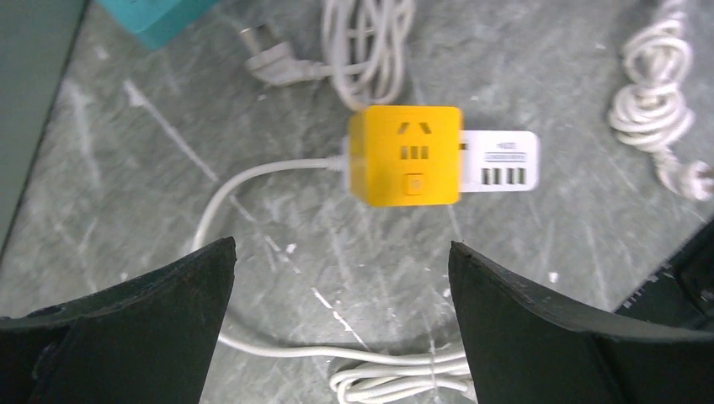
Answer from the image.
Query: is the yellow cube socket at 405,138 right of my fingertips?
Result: yes
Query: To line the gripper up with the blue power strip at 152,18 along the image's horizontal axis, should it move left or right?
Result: left
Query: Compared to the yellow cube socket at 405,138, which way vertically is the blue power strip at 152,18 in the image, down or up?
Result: up
